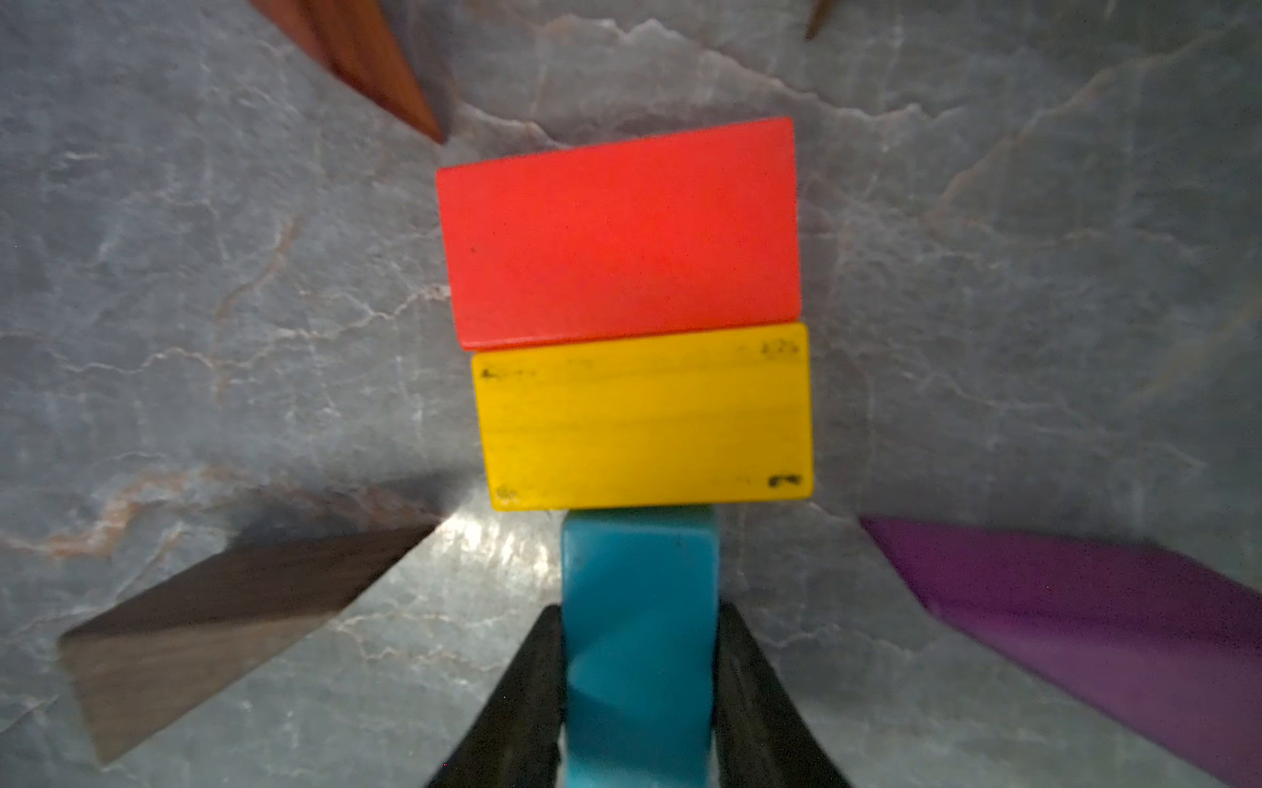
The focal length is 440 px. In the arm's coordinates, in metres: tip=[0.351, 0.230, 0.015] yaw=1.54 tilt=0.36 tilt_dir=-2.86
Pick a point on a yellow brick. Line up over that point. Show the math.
Yellow brick: pixel (654, 419)
Going straight down, the gripper lands at: (633, 638)
Offset right in the picture: about 0.006 m
Offset up in the picture: about 0.048 m
Picture right, in the arm's axes = (cos(yaw), sin(yaw)) = (cos(1.54), sin(1.54)) = (0.031, 1.000)
Picture up, in the arm's axes = (-sin(yaw), cos(yaw)) = (-1.000, 0.031)
Move = offset right * picture right + offset up * picture up = 0.006 * (0.031, 1.000) + 0.048 * (-1.000, 0.031) = (-0.048, 0.007) m
Goal = tip + move = (0.351, 0.230) + (-0.048, 0.007) = (0.303, 0.237) m
Length of the move = sqrt((-0.048)^2 + 0.007^2) = 0.049 m
Lined up already (within 0.02 m)? 0.049 >= 0.02, so no
